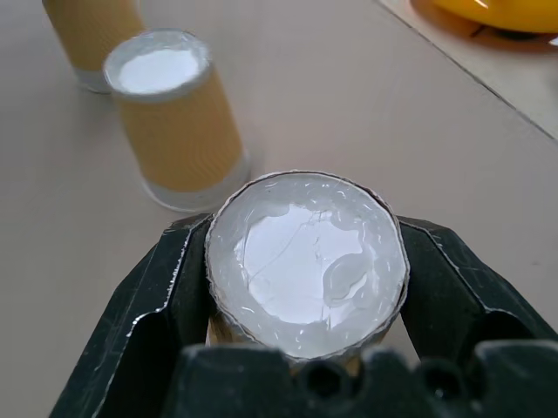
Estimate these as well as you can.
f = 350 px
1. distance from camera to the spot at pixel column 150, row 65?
17.6 cm
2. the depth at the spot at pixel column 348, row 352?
6.9 cm
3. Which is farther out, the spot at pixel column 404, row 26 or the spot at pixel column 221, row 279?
The spot at pixel column 404, row 26
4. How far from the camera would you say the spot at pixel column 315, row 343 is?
7.1 cm
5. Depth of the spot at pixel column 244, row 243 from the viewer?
8.4 cm
